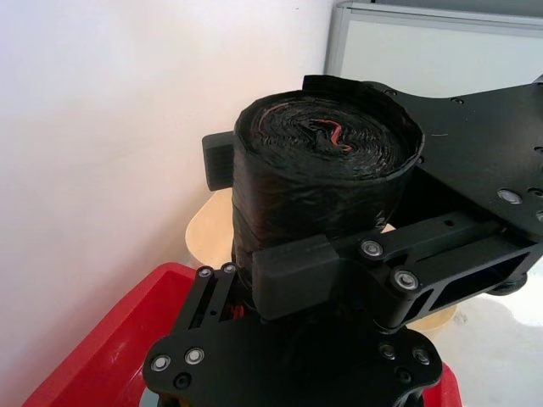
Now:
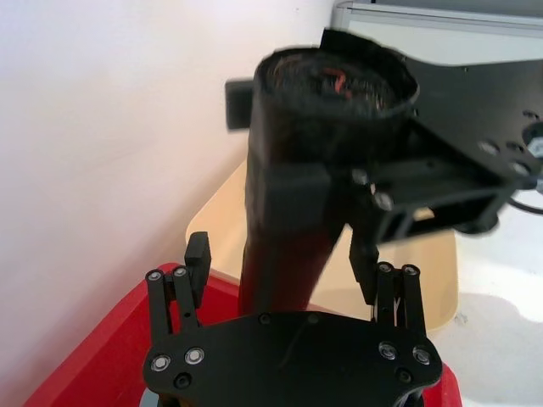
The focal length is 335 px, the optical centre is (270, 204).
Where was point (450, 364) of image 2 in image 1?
[449, 363]
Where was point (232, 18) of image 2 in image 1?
[231, 18]
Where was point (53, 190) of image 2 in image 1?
[52, 190]
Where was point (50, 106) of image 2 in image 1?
[49, 107]
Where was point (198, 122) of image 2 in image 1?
[198, 122]
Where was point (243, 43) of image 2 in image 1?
[243, 43]
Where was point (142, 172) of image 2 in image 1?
[142, 172]
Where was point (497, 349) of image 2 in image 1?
[497, 350]
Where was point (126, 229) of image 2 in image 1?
[126, 229]
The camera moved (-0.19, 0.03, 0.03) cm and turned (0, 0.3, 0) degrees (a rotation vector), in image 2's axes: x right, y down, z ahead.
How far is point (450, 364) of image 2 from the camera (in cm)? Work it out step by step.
Same point in image 1: (449, 363)
Lens distortion: small
With the camera's turn undone = (449, 363) rotated by (0, -0.3, 0) degrees = (447, 363)
Shift in x = 447 - 450 = -3 px, too small to triangulate
Depth by eye: about 30.3 cm
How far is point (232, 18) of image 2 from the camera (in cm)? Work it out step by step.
Same point in image 1: (231, 18)
Lens distortion: small
With the camera's turn undone = (231, 18) rotated by (0, -0.3, 0) degrees = (229, 18)
Shift in x = 229 - 232 = -3 px, too small to triangulate
Depth by eye: about 36.2 cm
